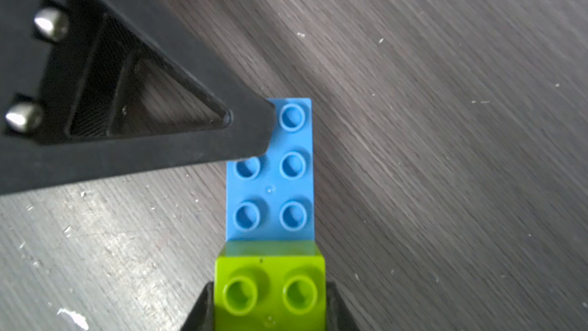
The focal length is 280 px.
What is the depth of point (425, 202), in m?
0.14
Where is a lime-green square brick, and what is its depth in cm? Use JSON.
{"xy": [269, 275], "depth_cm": 8.0}
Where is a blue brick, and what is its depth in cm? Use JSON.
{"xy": [269, 182], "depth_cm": 10.0}
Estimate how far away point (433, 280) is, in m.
0.13
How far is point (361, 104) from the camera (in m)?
0.14
